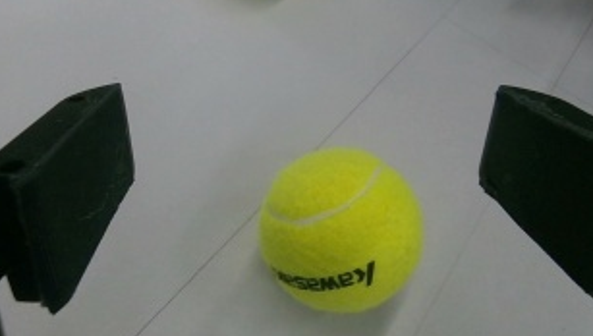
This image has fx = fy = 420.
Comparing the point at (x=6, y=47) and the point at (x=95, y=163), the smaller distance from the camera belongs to the point at (x=95, y=163).
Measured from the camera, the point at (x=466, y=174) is 245 millimetres away.
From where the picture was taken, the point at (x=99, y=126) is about 82 millimetres away.
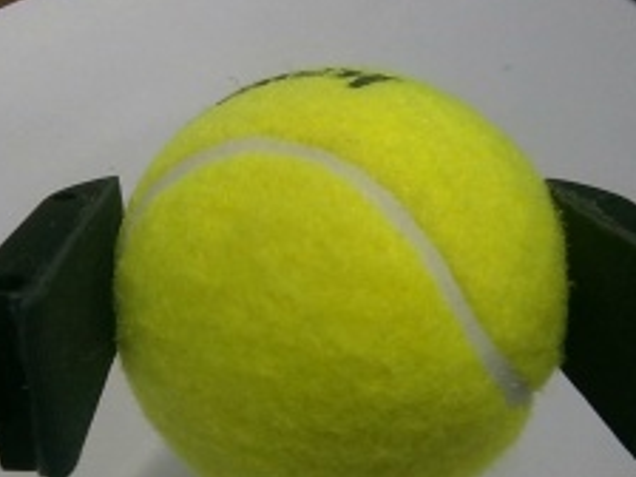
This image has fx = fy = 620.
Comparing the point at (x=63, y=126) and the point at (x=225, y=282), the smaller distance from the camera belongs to the point at (x=225, y=282).
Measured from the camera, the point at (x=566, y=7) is 330 millimetres away.
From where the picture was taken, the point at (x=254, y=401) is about 82 millimetres away.
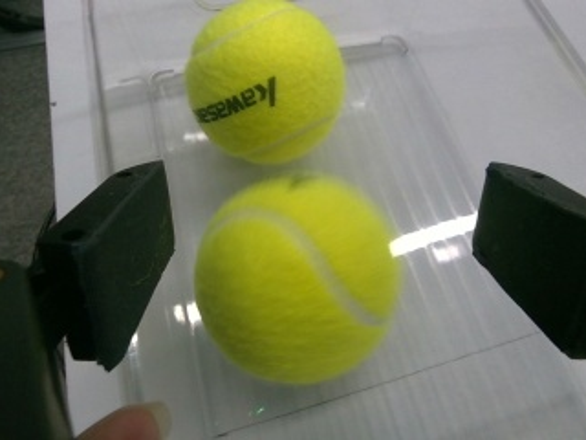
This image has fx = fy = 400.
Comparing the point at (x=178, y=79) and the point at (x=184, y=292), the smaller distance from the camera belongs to the point at (x=184, y=292).
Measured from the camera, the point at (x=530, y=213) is 85 millimetres away.
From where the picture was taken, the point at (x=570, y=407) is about 160 millimetres away.
